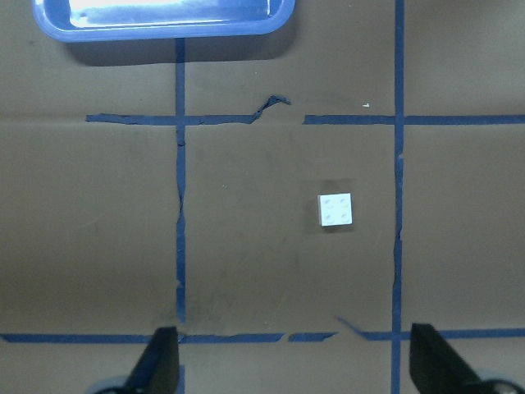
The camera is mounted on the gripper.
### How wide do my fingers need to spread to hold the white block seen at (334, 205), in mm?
roughly 33 millimeters

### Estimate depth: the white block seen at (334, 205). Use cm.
39.7 centimeters.

